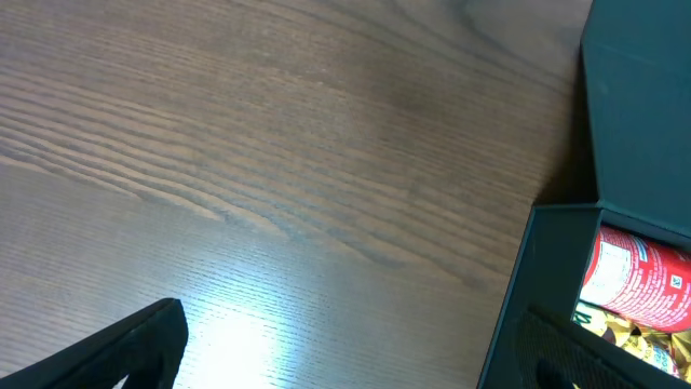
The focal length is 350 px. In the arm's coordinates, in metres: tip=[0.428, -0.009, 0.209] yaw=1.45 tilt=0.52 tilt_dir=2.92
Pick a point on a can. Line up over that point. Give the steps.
Can: at (637, 282)
Spot straight below the gripper: (331, 247)
Error right in the image ≈ 0.224 m
Error up in the image ≈ -0.018 m
Image right, in the arm's axes = (cos(yaw), sin(yaw)) = (cos(1.45), sin(1.45)) = (0.121, 0.993)
Image up, in the arm's axes = (-sin(yaw), cos(yaw)) = (-0.993, 0.121)
Move = error right × image right + error up × image up = 0.224 × (0.121, 0.993) + (-0.018) × (-0.993, 0.121) = (0.045, 0.220) m
New position = tip + move = (0.428, -0.009) + (0.045, 0.220) = (0.473, 0.211) m
Length of the move = √(0.045² + 0.220²) = 0.225 m
Lined up to begin with (within 0.02 m)? 0.225 ≥ 0.02, so no
